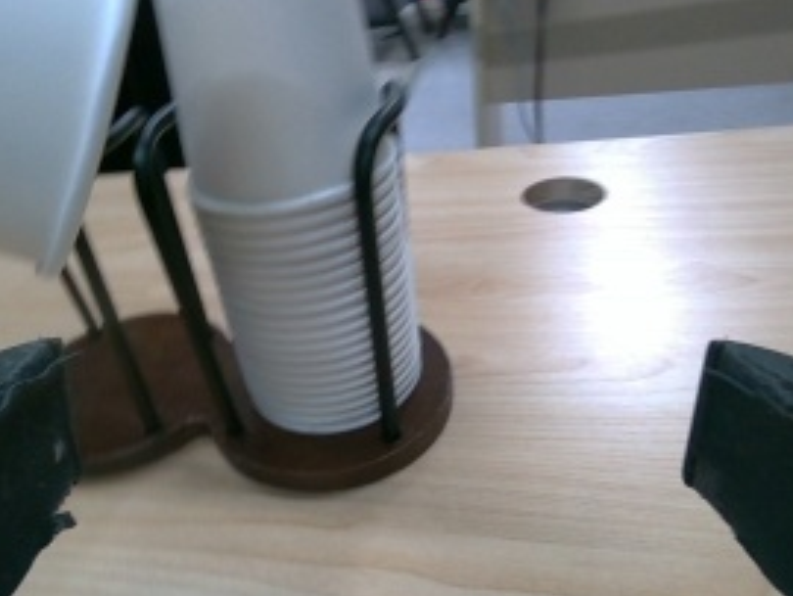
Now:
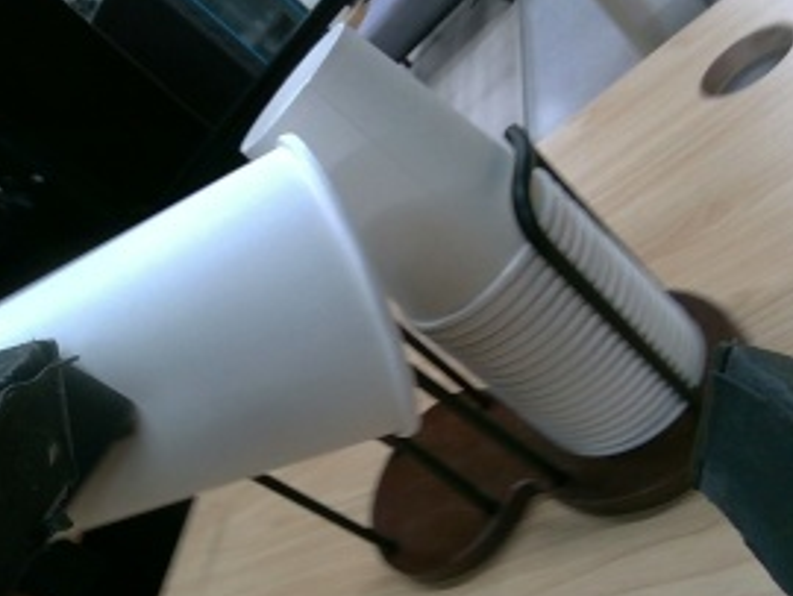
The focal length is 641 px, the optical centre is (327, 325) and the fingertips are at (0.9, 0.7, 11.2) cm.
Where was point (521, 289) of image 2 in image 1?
[318, 222]
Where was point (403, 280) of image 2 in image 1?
[213, 142]
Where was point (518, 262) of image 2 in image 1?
[332, 195]
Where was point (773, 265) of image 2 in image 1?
[499, 349]
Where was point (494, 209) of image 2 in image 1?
[340, 136]
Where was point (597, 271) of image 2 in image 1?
[389, 253]
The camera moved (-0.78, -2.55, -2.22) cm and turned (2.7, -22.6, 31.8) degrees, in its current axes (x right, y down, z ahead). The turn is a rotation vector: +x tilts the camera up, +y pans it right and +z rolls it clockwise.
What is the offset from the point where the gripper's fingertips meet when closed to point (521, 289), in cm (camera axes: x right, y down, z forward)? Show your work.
Same point in image 1: (318, 222)
Lens distortion: small
With the camera's turn undone = (318, 222) rotated by (-2.7, 22.6, -31.8) degrees = (519, 196)
Parallax in y = 196 - 289 = -93 px
Pixels from centre = 196 - 325 = -129 px
Depth = (focal length * move down - pixels from centre * move ahead) / parallax = (641 * (-2.55) - (-129) * (-2.22)) / (-93) = (-1634.55 - 286.38) / (-93) = -1920.93 / (-93) = 20.7 cm
Right of the camera = (x - centre x) * depth / focal length = (521 - 327) * 20.7 / 641 = 6.3 cm
Down from the camera = (y - centre y) * depth / focal length = (289 - 325) * 20.7 / 641 = -1.2 cm
From the fingertips = (right, down, depth) - fingertips = (6.3, -1.2, 20.7) - (0.9, 0.7, 11.2) = (5.4, -1.9, 9.5) cm
Would the fingertips close on that exact spot? no
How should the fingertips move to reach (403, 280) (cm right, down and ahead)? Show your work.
Same point in image 1: (213, 142)
Lens distortion: small
With the camera's turn undone = (213, 142) rotated by (-2.7, 22.6, -31.8) degrees = (386, 193)
Parallax in y = 193 - 280 = -87 px
Pixels from centre = 193 - 325 = -132 px
Depth = (focal length * move down - pixels from centre * move ahead) / parallax = (641 * (-2.55) - (-132) * (-2.22)) / (-87) = (-1634.55 - 293.04) / (-87) = -1927.59 / (-87) = 22.2 cm
Right of the camera = (x - centre x) * depth / focal length = (403 - 327) * 22.2 / 641 = 2.6 cm
Down from the camera = (y - centre y) * depth / focal length = (280 - 325) * 22.2 / 641 = -1.6 cm
From the fingertips = (right, down, depth) - fingertips = (2.6, -1.6, 22.2) - (0.9, 0.7, 11.2) = (1.7, -2.3, 11.0) cm
Would the fingertips close on that exact spot? no
